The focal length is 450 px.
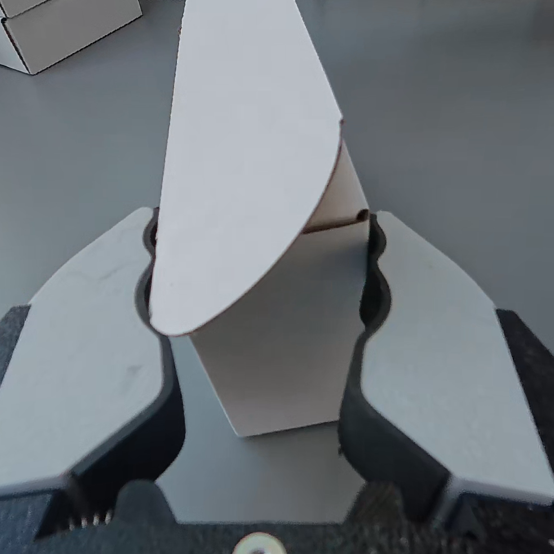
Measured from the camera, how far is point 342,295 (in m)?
0.126

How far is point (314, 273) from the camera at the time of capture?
0.118 metres

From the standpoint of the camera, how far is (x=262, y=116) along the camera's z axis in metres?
0.108

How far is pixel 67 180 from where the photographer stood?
0.313 metres

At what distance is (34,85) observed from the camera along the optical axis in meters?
0.417

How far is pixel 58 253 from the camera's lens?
0.875 feet

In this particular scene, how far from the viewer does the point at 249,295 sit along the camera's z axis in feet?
0.392

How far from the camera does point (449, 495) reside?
0.210 feet
